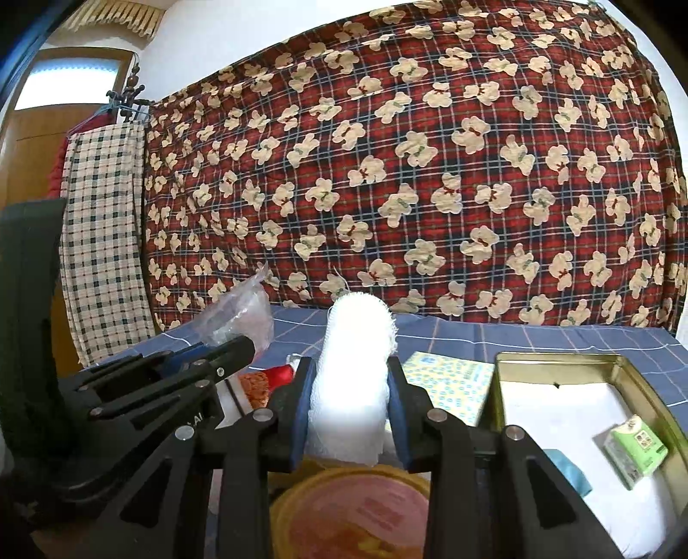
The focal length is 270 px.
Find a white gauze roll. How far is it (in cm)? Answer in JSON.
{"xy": [349, 397], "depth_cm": 9.3}
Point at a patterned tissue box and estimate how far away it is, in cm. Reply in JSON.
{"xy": [457, 385], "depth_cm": 20.4}
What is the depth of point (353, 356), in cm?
10.6
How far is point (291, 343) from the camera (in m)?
0.434
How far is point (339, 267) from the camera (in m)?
0.547
